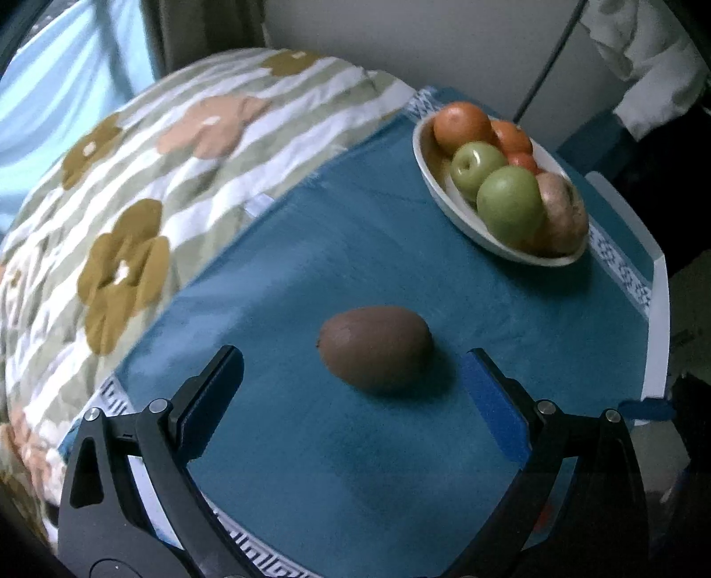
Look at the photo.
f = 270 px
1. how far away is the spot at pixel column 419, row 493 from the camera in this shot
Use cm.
12.6 cm, roughly.
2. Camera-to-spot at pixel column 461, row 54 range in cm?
Close to 58.8 cm.
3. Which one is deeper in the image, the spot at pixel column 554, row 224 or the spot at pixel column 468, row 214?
Looks like the spot at pixel column 468, row 214.
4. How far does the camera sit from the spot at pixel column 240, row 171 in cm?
47.7 cm or so.
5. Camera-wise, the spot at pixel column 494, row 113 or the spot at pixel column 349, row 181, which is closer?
Should be the spot at pixel column 349, row 181.
